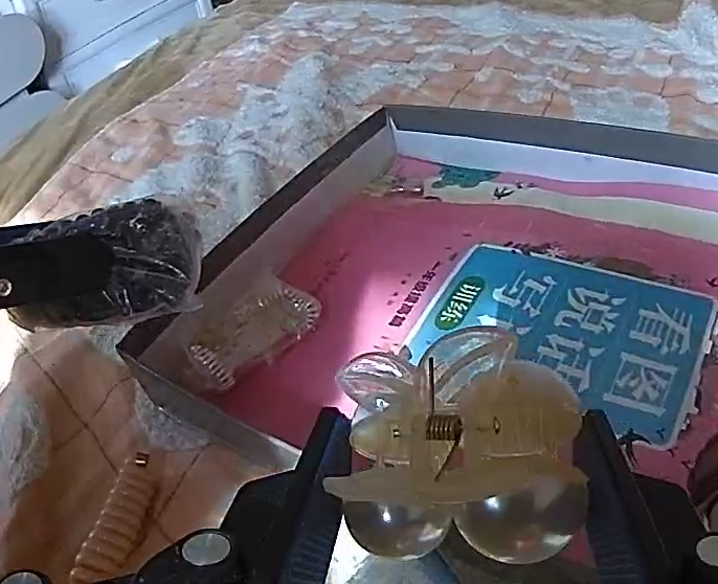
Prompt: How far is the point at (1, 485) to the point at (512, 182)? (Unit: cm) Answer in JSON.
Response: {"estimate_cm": 31.8}

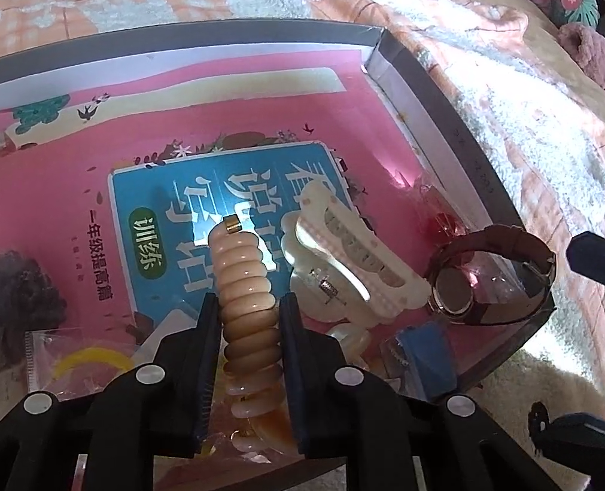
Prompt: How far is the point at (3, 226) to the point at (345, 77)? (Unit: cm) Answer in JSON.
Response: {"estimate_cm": 24.0}

